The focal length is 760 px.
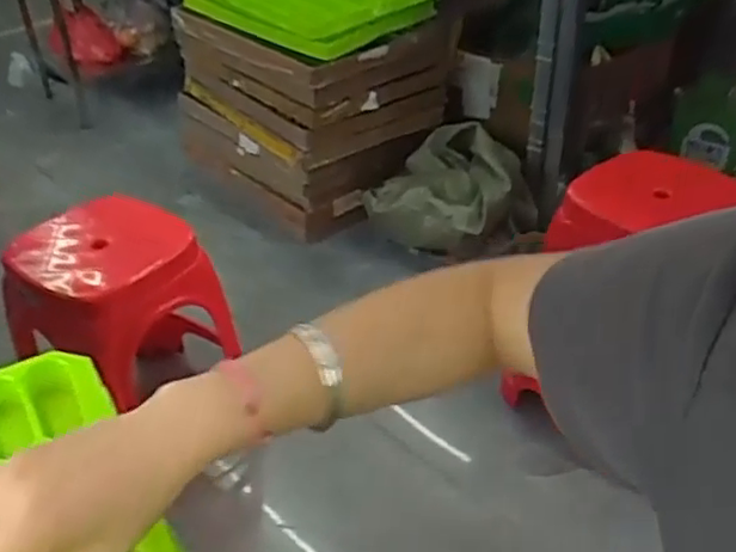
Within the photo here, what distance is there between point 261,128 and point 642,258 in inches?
64.31

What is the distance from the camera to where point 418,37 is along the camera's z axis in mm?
1784

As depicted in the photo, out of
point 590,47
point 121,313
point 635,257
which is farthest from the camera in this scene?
point 590,47

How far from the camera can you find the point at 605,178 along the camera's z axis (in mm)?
1273

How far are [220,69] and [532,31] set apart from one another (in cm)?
79.1

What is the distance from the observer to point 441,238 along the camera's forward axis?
1.75 m

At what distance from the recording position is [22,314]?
1205 mm

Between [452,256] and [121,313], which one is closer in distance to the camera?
[121,313]

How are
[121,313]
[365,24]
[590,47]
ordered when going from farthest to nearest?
[590,47], [365,24], [121,313]

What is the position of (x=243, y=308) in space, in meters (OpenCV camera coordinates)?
(-0.284, 0.075, 1.726)

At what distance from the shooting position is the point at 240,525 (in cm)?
117.1

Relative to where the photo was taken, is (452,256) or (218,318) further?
(452,256)

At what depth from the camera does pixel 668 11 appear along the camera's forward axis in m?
2.00

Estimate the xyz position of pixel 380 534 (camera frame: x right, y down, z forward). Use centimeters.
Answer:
(2.0, 41.8, 122.6)

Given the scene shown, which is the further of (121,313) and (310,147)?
(310,147)

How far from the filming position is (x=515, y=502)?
132.7cm

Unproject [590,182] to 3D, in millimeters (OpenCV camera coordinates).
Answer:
(373, -157, 1274)

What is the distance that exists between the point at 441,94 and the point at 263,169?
1.616ft

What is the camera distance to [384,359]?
17.25 inches

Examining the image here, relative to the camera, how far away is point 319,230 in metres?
2.01

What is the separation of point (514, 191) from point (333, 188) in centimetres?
46.1

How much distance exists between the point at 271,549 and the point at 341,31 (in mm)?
1059

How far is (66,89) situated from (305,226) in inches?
48.16
